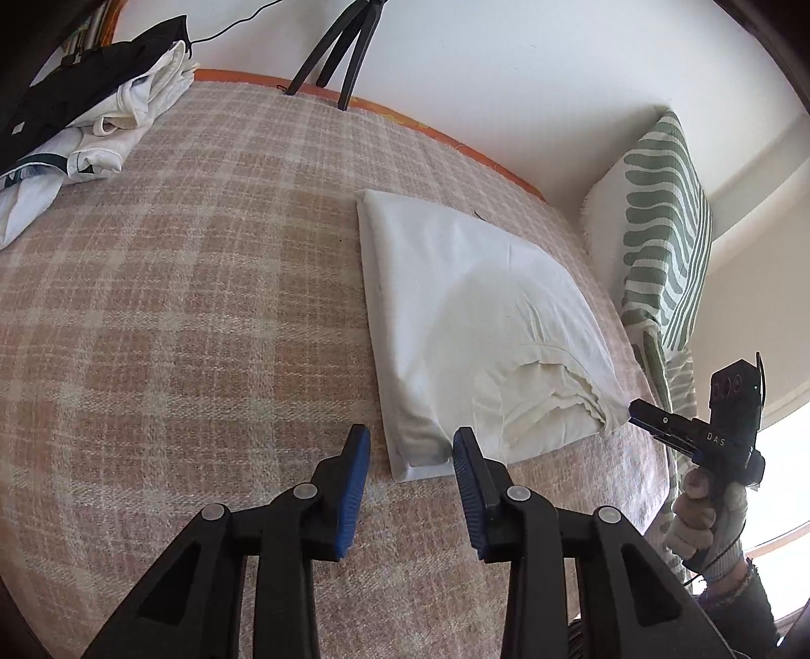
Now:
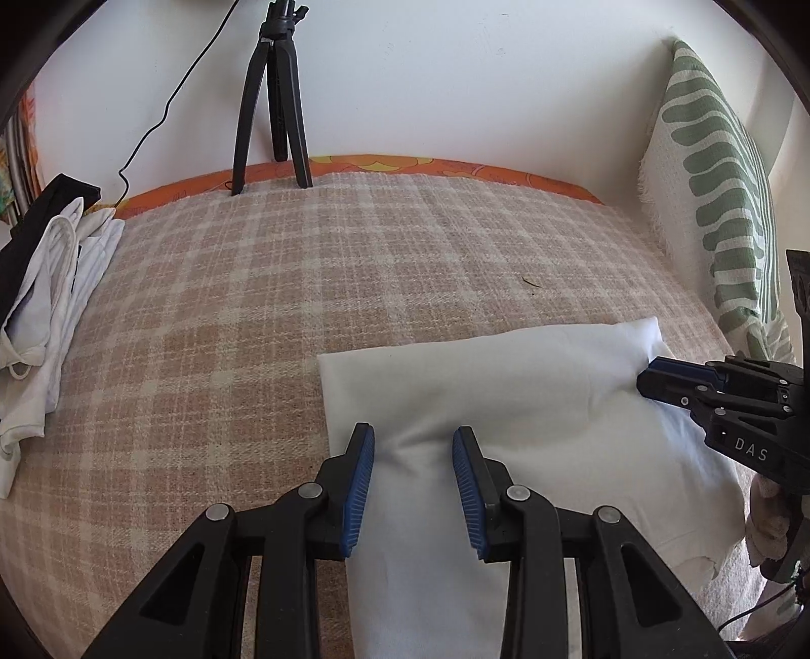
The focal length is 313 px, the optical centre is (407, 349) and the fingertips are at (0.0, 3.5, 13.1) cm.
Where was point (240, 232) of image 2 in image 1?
[295, 119]
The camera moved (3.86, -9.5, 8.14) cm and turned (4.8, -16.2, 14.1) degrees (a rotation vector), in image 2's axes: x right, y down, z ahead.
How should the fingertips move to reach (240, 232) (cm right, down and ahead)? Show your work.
Same point in image 1: (295, 119)
Lens distortion: too large to triangulate
Depth by eye ≈ 20.2 cm
Right of the camera ≈ -12.7 cm
Down from the camera ≈ -8.9 cm
From the fingertips = (right, down, depth) − fingertips = (-12.7, -8.9, 20.2) − (0.0, 3.5, 13.1) = (-12.7, -12.4, 7.1) cm
Would the fingertips close on that exact spot? no
